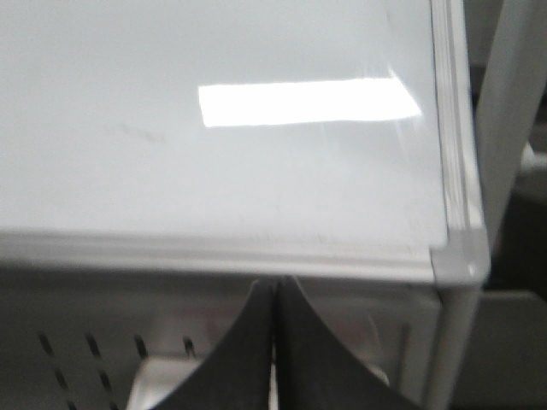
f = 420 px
Tell me the distance from the viewpoint to point (267, 358).
A) 0.077 m
B) 0.049 m
Answer: A
Between point (188, 391) and point (27, 396), how much farther out is the latter?
A) 0.213 m
B) 0.322 m
Answer: B
From where this photo was taken, how far away is point (239, 371)?
A) 0.071 m
B) 0.021 m
C) 0.039 m
Answer: A
